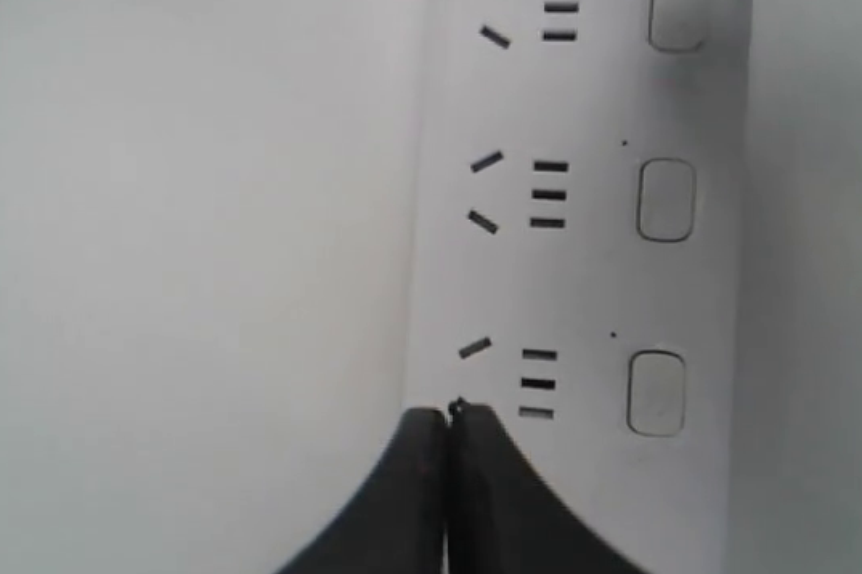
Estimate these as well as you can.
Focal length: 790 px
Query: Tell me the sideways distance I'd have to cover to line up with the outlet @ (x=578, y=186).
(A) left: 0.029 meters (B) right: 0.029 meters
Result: B
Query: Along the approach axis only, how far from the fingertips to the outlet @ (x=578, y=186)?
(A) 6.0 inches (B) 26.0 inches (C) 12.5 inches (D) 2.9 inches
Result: D
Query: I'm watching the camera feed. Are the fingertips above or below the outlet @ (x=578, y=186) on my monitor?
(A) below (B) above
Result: A
